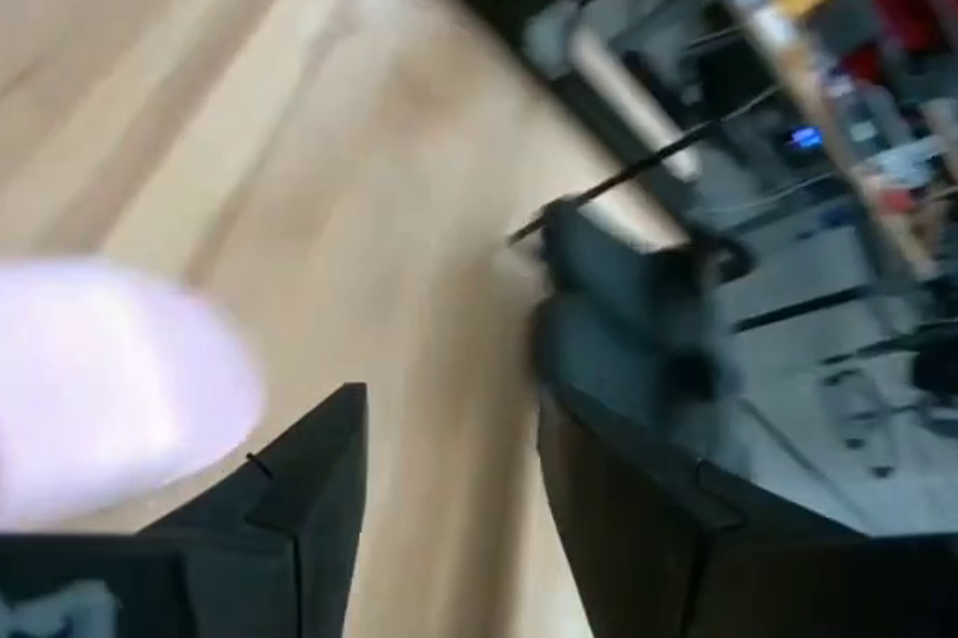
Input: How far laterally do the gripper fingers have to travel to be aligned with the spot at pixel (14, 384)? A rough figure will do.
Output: 131 mm left
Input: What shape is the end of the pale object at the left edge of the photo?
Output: Rounded, like an oval
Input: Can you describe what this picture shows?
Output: A blurry, tilted view past two dark gripper fingers shows a light wood surface with a pale rounded object on the left, a dark object near the edge, and a cluttered room beyond.
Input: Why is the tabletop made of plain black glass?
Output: It isn't; it looks like light wood
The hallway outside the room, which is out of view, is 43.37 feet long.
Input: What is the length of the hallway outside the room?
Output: 43.37 feet
